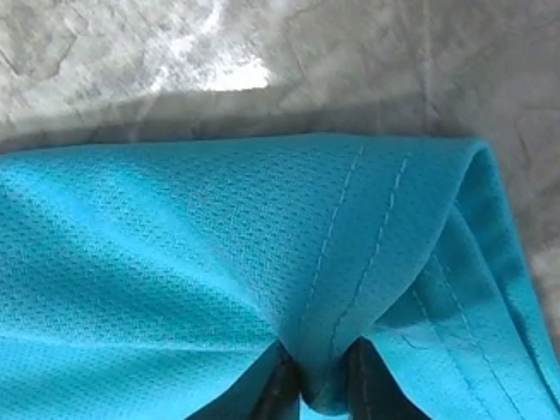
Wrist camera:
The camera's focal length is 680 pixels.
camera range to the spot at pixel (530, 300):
14.0 cm
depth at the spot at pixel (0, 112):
13.3 cm
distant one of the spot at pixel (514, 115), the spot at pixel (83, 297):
the spot at pixel (83, 297)
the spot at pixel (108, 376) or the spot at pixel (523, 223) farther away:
the spot at pixel (108, 376)
